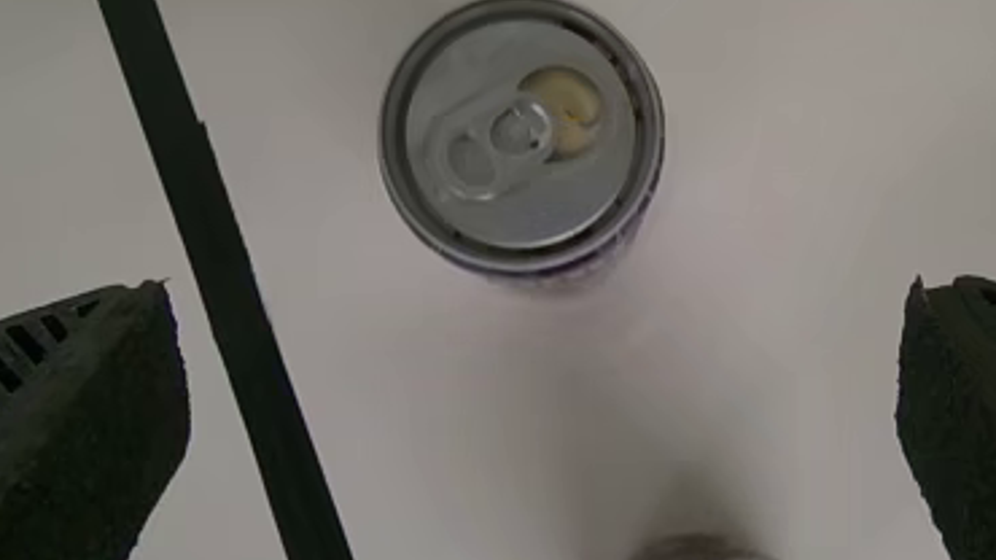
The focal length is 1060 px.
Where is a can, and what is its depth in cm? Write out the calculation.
Pixel: (523, 111)
Edge pixels: (380, 138), (663, 138)
Size in pixels = 663 - 380 = 283 px
Physical size: about 5.4 cm
Distance = focal length * physical size / size in pixels = 1060 * 5.4 / 283 = 20.2 cm
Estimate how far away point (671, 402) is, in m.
0.35
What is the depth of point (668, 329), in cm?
35.1
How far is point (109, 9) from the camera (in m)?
0.36
